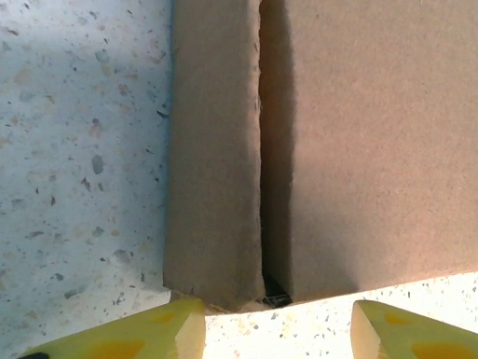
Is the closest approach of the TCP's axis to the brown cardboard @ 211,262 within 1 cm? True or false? False
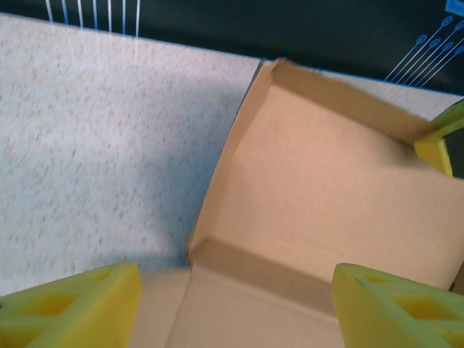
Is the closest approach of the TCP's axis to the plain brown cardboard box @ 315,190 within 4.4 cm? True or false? False
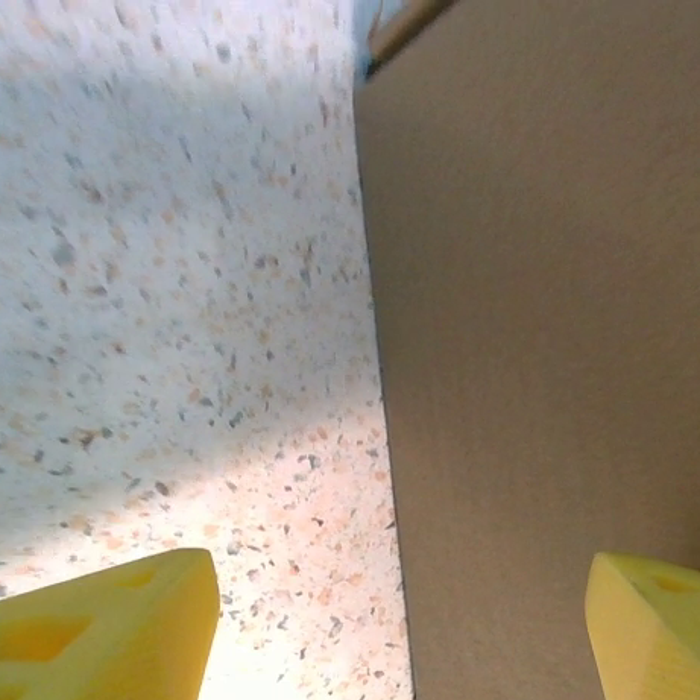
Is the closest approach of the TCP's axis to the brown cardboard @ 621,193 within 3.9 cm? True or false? False
